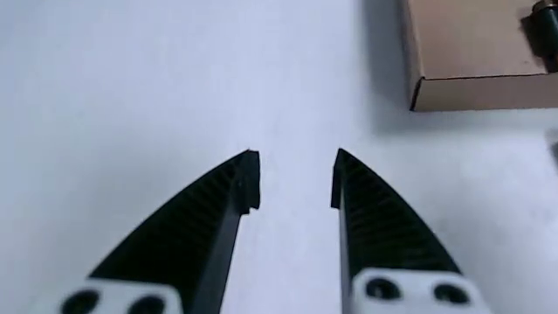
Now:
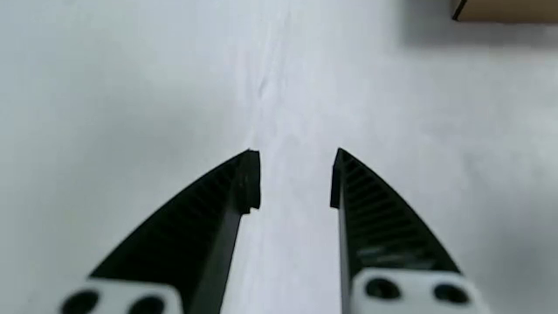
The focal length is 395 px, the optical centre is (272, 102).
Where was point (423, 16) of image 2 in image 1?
[386, 107]
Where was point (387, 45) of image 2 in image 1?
[359, 132]
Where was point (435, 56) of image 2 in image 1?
[398, 139]
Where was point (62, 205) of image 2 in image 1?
hidden
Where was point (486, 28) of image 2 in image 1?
[437, 115]
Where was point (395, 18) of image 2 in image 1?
[364, 110]
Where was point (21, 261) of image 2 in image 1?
out of view
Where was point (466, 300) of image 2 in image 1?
on the gripper
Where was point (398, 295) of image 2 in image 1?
on the gripper
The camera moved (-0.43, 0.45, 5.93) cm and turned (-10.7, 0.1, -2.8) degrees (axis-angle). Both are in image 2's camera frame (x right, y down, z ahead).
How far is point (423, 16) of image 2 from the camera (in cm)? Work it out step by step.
Match in image 1: (386, 107)
Lens distortion: small
With the camera's turn undone = (386, 107) rotated by (10.7, -0.1, 2.8) degrees = (388, 38)
Disparity in x = 388 - 423 = -35 px
Pixels from centre = 388 - 272 = 116 px
Depth = (focal length · move right - pixels from centre · move ahead) / disparity = (395 · (-0.43) - 116 · 5.93) / (-35) = (-169.85 - 687.88) / (-35) = -857.73 / (-35) = 24.5 cm
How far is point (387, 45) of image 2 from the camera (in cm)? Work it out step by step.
Match in image 1: (359, 132)
Lens distortion: small
With the camera's turn undone = (359, 132) rotated by (10.7, -0.1, 2.8) degrees = (359, 62)
Disparity in x = 359 - 387 = -28 px
Pixels from centre = 359 - 272 = 87 px
Depth = (focal length · move right - pixels from centre · move ahead) / disparity = (395 · (-0.43) - 87 · 5.93) / (-28) = (-169.85 - 515.91) / (-28) = -685.76 / (-28) = 24.5 cm
